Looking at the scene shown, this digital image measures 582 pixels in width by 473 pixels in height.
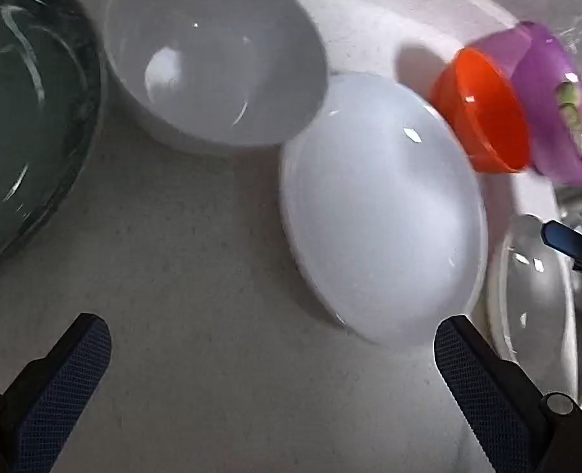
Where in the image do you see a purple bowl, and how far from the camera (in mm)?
(548,99), 339 mm

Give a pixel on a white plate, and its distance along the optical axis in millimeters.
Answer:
[382,211], 247 millimeters

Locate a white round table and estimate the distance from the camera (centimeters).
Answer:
[168, 283], 17.3 centimeters

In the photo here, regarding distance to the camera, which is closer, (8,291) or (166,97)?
(8,291)

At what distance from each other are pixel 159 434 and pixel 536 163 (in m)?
0.441

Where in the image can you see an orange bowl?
(482,109)

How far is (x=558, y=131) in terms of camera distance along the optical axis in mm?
328

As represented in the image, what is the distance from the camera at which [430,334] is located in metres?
0.248

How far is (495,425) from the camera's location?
0.070 meters

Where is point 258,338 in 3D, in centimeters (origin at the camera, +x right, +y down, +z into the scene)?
(-1.6, 5.0, 19.0)

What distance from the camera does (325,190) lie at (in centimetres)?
22.6

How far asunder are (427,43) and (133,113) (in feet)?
0.907

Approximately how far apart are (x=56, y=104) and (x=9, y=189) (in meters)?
0.044

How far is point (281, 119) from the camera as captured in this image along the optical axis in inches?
7.96

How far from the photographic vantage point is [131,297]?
0.163 metres

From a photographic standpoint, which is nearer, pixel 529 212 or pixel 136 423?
pixel 136 423

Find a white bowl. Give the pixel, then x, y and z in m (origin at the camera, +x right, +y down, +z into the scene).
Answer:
(214, 52), at (-0.043, -0.105, 0.206)

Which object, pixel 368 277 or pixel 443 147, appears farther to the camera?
pixel 443 147

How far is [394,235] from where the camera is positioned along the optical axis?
9.78 inches

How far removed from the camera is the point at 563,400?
6.3 cm

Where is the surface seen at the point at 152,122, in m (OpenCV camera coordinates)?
(-0.061, -0.050, 0.163)

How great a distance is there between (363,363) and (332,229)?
0.263 feet
